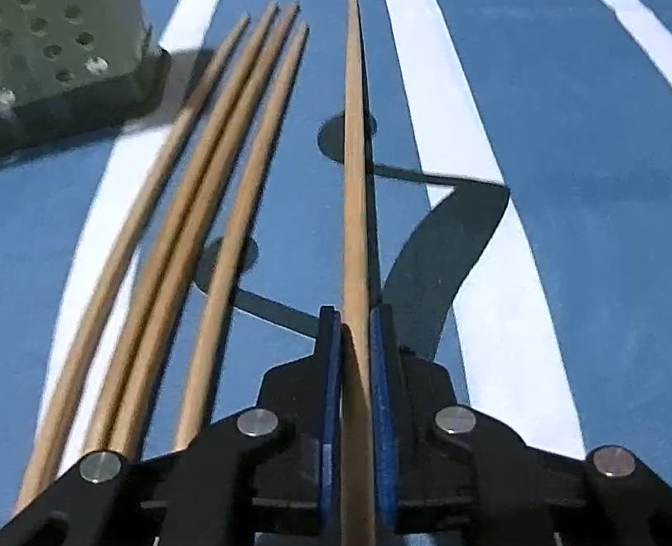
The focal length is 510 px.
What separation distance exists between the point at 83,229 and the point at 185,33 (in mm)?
143

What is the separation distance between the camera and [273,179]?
0.19 metres

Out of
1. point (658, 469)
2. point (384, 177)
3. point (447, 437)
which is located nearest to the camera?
point (447, 437)

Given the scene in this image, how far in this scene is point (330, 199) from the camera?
17.8cm

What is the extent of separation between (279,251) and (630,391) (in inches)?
4.62

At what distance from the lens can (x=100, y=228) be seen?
18.4 centimetres

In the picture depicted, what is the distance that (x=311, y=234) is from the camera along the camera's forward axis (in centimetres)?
17.1

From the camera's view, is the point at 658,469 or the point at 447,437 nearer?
the point at 447,437

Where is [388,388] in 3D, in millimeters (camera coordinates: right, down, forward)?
(8, 19, 83)

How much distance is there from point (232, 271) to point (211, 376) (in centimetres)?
3.5

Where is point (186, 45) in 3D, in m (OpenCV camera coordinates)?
(-0.084, -0.122, 0.254)

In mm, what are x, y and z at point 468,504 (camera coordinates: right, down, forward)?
(17, 32, 62)

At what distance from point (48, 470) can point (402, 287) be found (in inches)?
4.87

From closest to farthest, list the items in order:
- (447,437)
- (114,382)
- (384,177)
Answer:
(447,437) → (114,382) → (384,177)

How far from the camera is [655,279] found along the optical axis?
14.2cm

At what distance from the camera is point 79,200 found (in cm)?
19.5

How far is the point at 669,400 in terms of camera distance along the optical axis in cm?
12.0

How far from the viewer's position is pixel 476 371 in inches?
5.38

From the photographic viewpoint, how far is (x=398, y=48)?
22.7cm

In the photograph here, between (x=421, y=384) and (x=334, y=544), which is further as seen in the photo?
(x=334, y=544)

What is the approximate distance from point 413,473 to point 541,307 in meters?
0.09

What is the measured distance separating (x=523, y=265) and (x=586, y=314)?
0.03 m

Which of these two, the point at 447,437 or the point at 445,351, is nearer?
the point at 447,437
